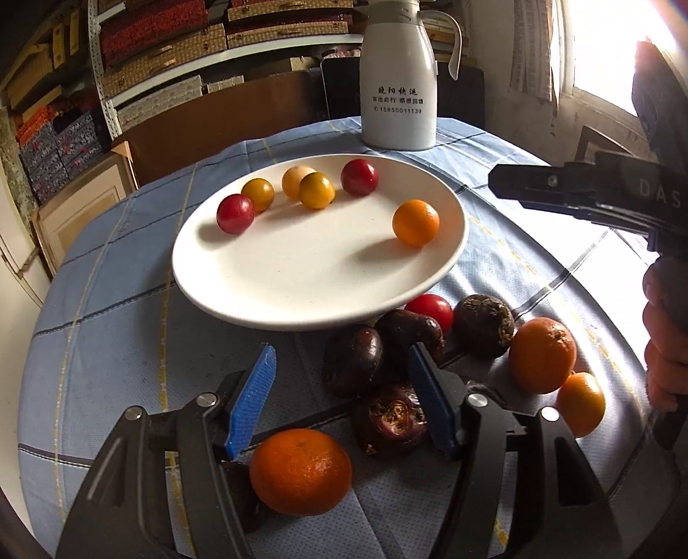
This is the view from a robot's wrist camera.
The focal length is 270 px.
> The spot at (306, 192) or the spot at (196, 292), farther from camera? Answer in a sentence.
Looking at the spot at (306, 192) and the spot at (196, 292), the one further back is the spot at (306, 192).
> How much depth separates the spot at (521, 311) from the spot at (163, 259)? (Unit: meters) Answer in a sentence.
The extra depth of the spot at (163, 259) over the spot at (521, 311) is 0.079 meters.
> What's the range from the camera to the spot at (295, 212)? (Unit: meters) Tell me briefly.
The depth of the spot at (295, 212) is 0.265 meters.
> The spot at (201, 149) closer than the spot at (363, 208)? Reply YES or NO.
NO
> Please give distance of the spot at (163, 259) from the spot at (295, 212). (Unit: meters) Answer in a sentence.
In the real scene, the spot at (163, 259) and the spot at (295, 212) are separated by 0.159 meters, point to point.
